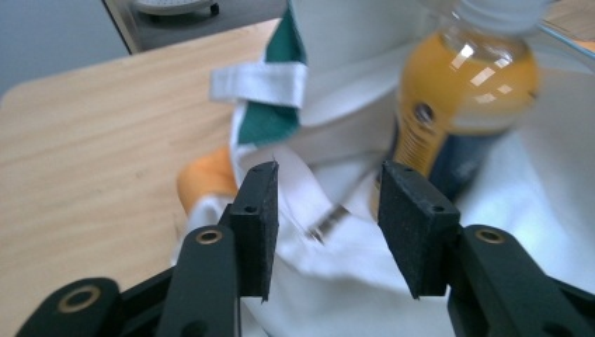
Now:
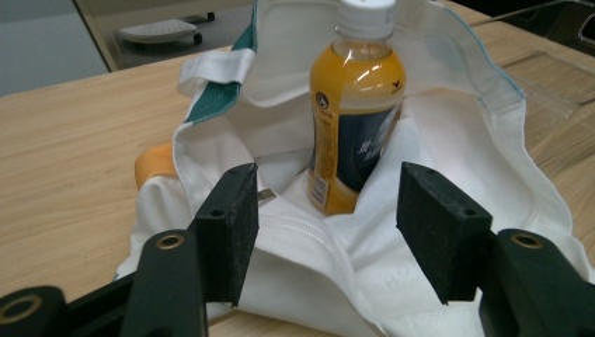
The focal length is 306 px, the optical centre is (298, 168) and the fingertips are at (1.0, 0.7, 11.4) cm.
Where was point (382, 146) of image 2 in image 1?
[478, 168]
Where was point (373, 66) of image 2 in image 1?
[501, 69]
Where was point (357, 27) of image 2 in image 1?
[488, 12]
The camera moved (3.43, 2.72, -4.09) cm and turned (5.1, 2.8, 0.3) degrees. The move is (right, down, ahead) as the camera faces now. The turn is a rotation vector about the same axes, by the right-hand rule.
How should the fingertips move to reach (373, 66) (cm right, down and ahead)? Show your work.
Same point in image 1: (501, 69)
Lens distortion: small
Without the rotation = (501, 69) rotated by (-5.1, -2.8, -0.3) degrees = (475, 100)
Disparity in x = 475 - 373 = 102 px
Pixels from centre = 475 - 298 = 177 px
Depth = (focal length * move right - pixels from centre * move ahead) / disparity = (306 * 3.43 - 177 * (-4.09)) / 102 = (1049.58 - (-723.93)) / 102 = 1773.51 / 102 = 17.4 cm
Right of the camera = (x - centre x) * depth / focal length = (373 - 298) * 17.4 / 306 = 4.3 cm
Down from the camera = (y - centre y) * depth / focal length = (66 - 168) * 17.4 / 306 = -5.8 cm
Offset = (right, down, depth) - fingertips = (4.3, -5.8, 17.4) - (1.0, 0.7, 11.4) = (3.3, -6.5, 6.0) cm
Between the fingers? no
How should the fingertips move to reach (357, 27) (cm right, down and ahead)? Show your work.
Same point in image 1: (488, 12)
Lens distortion: small
Without the rotation = (488, 12) rotated by (-5.1, -2.8, -0.3) degrees = (460, 48)
Disparity in x = 460 - 357 = 103 px
Pixels from centre = 460 - 298 = 162 px
Depth = (focal length * move right - pixels from centre * move ahead) / disparity = (306 * 3.43 - 162 * (-4.09)) / 103 = (1049.58 - (-662.58)) / 103 = 1712.16 / 103 = 16.6 cm
Right of the camera = (x - centre x) * depth / focal length = (357 - 298) * 16.6 / 306 = 3.2 cm
Down from the camera = (y - centre y) * depth / focal length = (27 - 168) * 16.6 / 306 = -7.6 cm
Offset = (right, down, depth) - fingertips = (3.2, -7.6, 16.6) - (1.0, 0.7, 11.4) = (2.2, -8.3, 5.2) cm
Between the fingers? no
